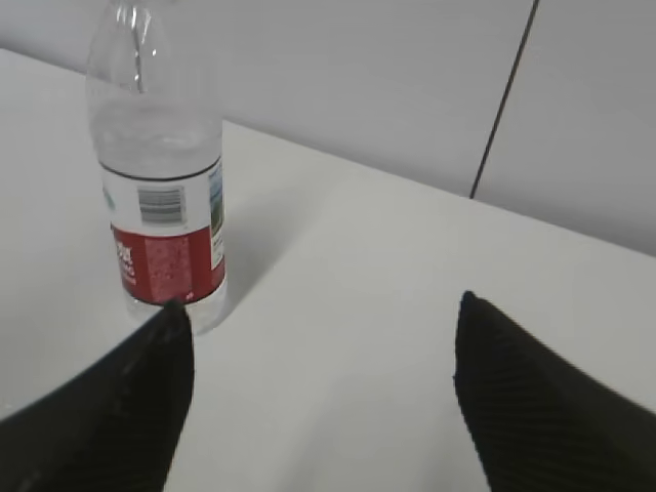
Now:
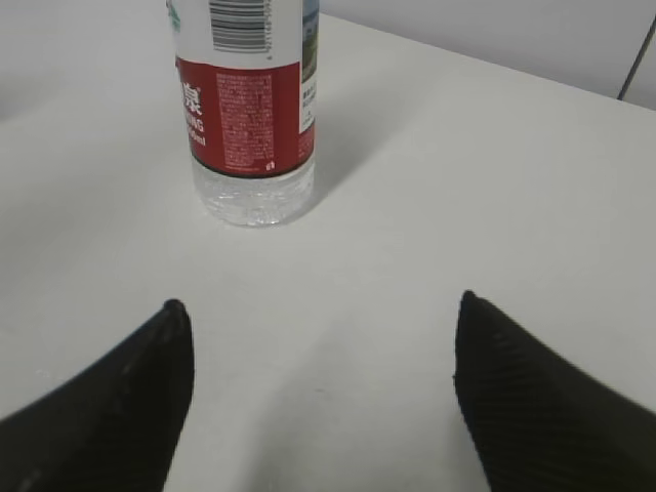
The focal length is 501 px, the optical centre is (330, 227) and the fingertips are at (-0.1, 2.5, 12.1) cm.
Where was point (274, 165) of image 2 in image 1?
[193, 294]
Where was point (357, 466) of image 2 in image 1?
out of view
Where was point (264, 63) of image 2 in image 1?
[182, 231]
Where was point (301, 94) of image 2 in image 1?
[212, 244]
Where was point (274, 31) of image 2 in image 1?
[188, 211]
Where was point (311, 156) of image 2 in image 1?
[223, 279]
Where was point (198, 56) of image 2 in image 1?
[130, 228]
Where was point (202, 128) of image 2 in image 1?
[133, 273]
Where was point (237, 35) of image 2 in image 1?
[160, 216]
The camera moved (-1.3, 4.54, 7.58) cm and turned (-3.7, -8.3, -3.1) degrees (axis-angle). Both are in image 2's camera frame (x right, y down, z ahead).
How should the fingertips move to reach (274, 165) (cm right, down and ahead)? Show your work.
In image 1: (193, 294)
Lens distortion: small
Corrected for the turn = (193, 294) rotated by (3.7, 8.3, 3.1) degrees = (267, 255)
Disparity in y = 255 - 165 = 90 px
Pixels from centre = 255 - 227 = 28 px
Depth = (focal length · move down - pixels from centre · move ahead) / disparity = (501 · 4.54 - 28 · 7.58) / 90 = (2274.54 - 212.24) / 90 = 2062.3 / 90 = 22.9 cm
Right of the camera = (x - centre x) · depth / focal length = (274 - 330) · 22.9 / 501 = -2.6 cm
Down from the camera = (y - centre y) · depth / focal length = (165 - 227) · 22.9 / 501 = -2.8 cm
Offset = (right, down, depth) - fingertips = (-2.6, -2.8, 22.9) - (-0.1, 2.5, 12.1) = (-2.5, -5.3, 10.8) cm
If I closed now, would that point be between the fingertips? no
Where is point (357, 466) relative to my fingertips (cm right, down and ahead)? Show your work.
In image 1: out of view, so can't triangulate
Depth by eye ≈ 16.9 cm
Right of the camera = (x - centre x) · depth / focal length = (357 - 330) · 16.9 / 501 = 0.9 cm
Down from the camera = (y - centre y) · depth / focal length = (466 - 227) · 16.9 / 501 = 8.1 cm
Offset = (right, down, depth) - fingertips = (0.9, 8.1, 16.9) - (-0.1, 2.5, 12.1) = (1.0, 5.6, 4.8) cm
If I closed now, would that point be between the fingertips? no
